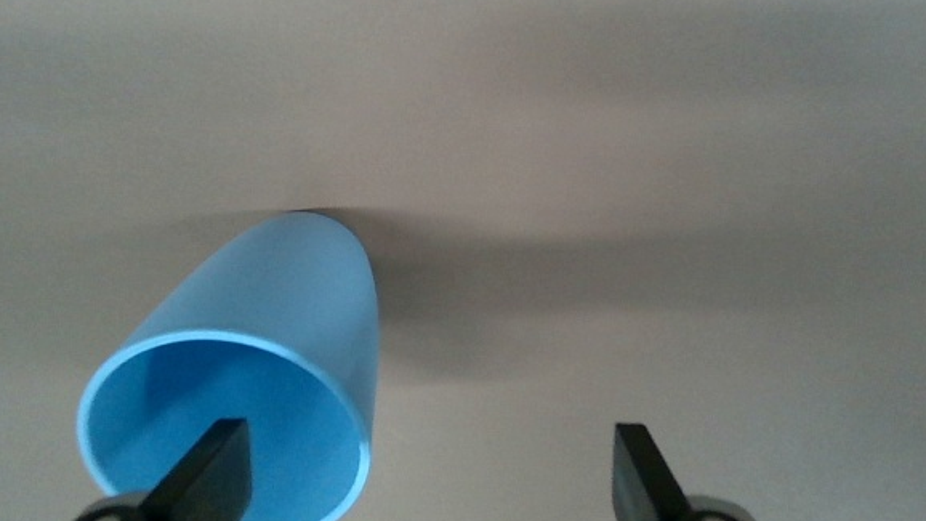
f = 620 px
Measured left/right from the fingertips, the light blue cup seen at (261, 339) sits 43 millimeters to the left.
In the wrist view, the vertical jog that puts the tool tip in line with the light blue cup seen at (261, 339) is 29 millimeters up.
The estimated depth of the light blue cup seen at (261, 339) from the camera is 154 millimeters.
